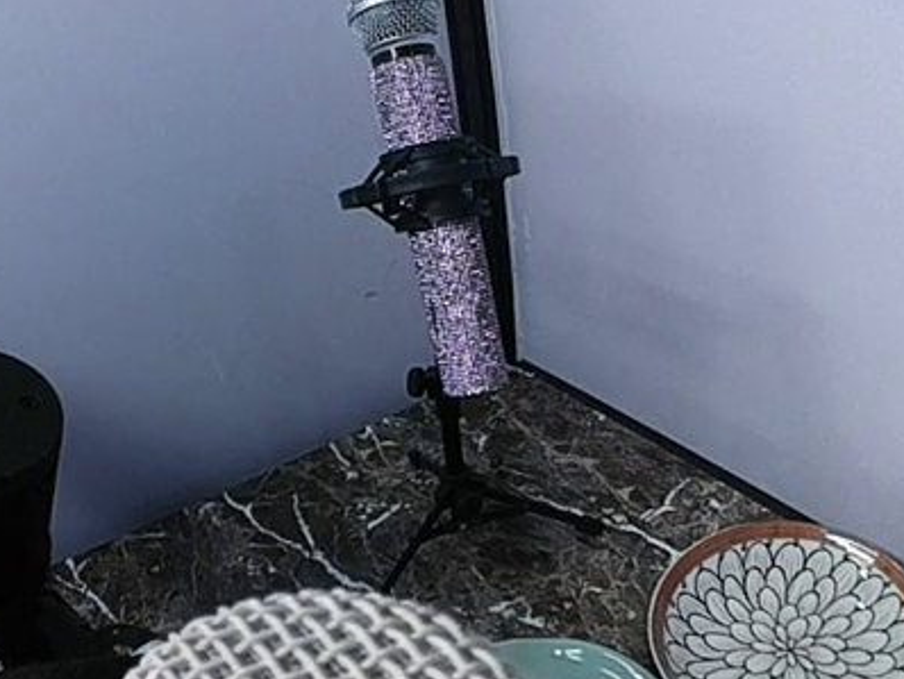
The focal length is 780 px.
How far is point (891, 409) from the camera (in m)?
0.477
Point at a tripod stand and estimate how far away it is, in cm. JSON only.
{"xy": [471, 500], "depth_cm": 59.7}
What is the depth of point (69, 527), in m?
0.725
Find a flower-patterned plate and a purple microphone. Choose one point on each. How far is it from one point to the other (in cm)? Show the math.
Flower-patterned plate: at (789, 632), depth ≈ 45.6 cm
Purple microphone: at (425, 182), depth ≈ 37.8 cm
Gap across the image ≈ 38.4 cm
Depth gap = 45.6 - 37.8 = 7.8 cm
Total distance = sqrt(gap across the image^2 + depth gap^2) = sqrt(38.4^2 + 7.8^2) = 39.2 cm
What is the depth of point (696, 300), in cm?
62.4
